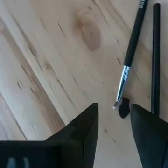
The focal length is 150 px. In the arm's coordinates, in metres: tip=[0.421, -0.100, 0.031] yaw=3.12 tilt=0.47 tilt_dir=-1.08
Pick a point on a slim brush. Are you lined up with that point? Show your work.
Slim brush: at (129, 54)
Spot straight below the gripper: (121, 109)
Error right in the image ≈ 0.008 m
Error up in the image ≈ 0.044 m
Image right, in the arm's axes = (cos(yaw), sin(yaw)) = (cos(3.12), sin(3.12)) = (-1.000, 0.022)
Image up, in the arm's axes = (-sin(yaw), cos(yaw)) = (-0.022, -1.000)
Move = error right × image right + error up × image up = 0.008 × (-1.000, 0.022) + 0.044 × (-0.022, -1.000) = (-0.009, -0.044) m
Target = tip + move = (0.421, -0.100) + (-0.009, -0.044) = (0.412, -0.144) m
Length of the move = √((-0.009)² + (-0.044)²) = 0.045 m
Lined up (within 0.02 m)? 0.045 ≥ 0.02, so no
